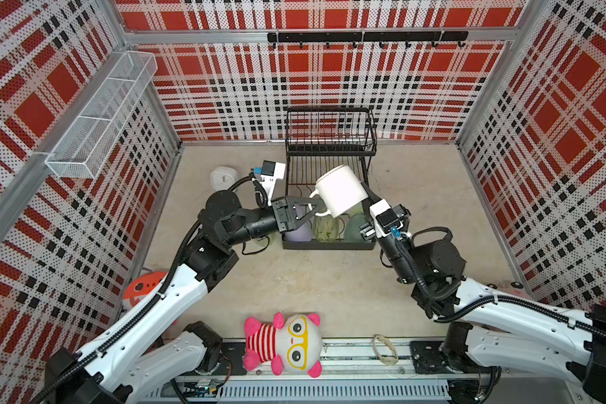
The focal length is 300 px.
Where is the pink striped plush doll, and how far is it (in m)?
(296, 345), 0.702 m
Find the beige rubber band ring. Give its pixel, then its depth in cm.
(388, 360), 73.3 cm
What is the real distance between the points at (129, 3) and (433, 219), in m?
1.140
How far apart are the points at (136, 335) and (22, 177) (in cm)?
40.8
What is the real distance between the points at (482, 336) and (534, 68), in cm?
75.6
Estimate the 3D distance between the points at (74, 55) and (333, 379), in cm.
100.9
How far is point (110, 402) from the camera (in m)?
0.396
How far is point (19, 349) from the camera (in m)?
0.593
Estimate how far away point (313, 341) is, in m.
0.723
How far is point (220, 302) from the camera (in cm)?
84.8
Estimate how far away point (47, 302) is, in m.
0.657
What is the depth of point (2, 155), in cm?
56.3
